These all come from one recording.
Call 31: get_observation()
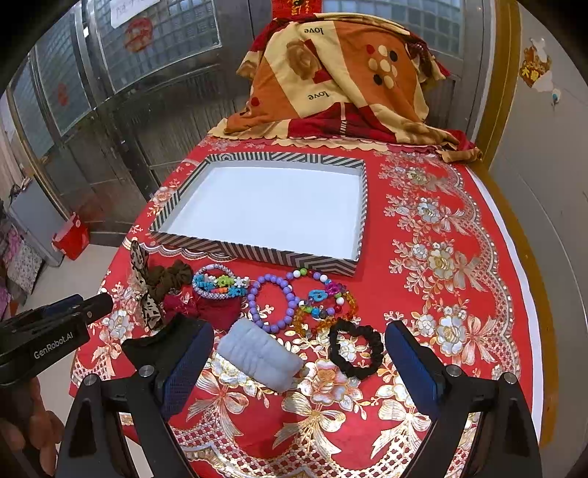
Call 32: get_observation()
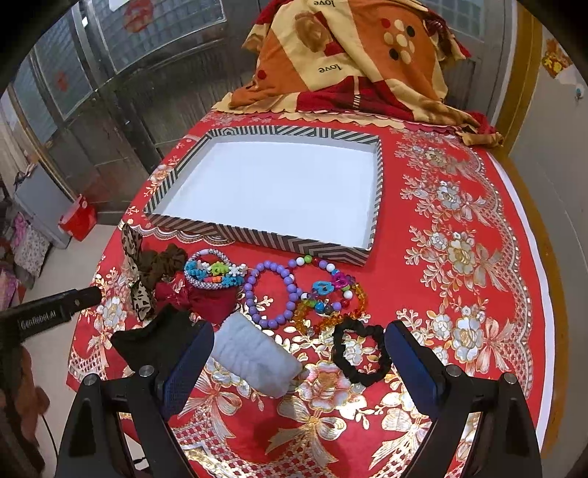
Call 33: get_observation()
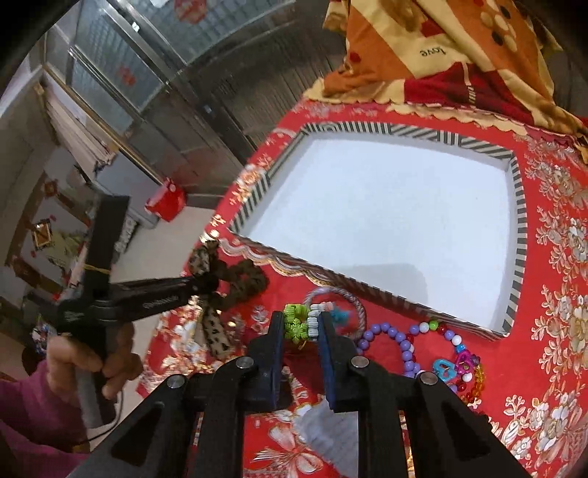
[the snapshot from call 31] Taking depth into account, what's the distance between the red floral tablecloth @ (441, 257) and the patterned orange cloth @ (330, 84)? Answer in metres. ~0.531 m
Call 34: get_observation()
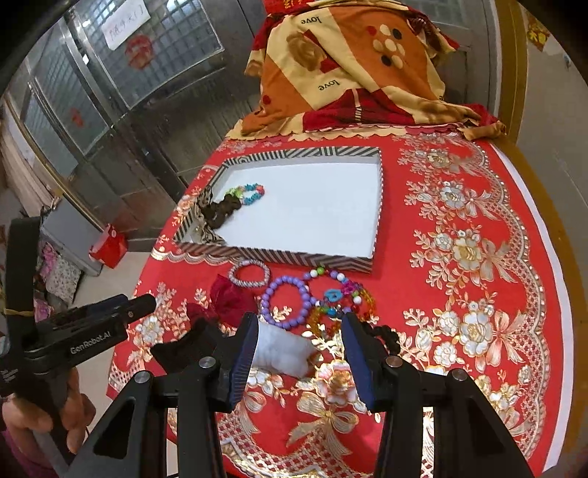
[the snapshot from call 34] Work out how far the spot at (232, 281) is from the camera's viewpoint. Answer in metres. ~0.286 m
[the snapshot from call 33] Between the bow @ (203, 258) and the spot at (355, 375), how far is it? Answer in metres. ~0.205 m
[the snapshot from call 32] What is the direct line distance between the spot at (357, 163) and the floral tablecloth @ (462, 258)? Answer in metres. ~0.213 m
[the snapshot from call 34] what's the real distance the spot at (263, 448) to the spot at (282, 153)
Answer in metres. ~0.471 m
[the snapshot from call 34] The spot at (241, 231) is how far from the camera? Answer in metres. ~0.361 m
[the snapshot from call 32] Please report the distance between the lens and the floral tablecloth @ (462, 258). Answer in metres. ~0.236 m
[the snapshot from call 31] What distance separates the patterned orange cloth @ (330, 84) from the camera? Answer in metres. ~0.482 m
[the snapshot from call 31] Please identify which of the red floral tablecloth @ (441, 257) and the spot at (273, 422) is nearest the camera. The spot at (273, 422)
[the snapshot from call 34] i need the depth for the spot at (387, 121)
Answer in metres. ~0.428 m
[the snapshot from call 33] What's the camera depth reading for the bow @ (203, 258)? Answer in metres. ~0.233 m
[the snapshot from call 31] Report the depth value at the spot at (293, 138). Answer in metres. ~0.500 m
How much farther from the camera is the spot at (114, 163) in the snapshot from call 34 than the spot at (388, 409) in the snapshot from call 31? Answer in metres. 0.830 m
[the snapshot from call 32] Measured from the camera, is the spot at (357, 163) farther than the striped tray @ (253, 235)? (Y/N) Y
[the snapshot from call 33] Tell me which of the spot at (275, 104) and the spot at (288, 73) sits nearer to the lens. The spot at (288, 73)
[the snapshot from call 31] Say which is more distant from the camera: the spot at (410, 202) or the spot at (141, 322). The spot at (410, 202)
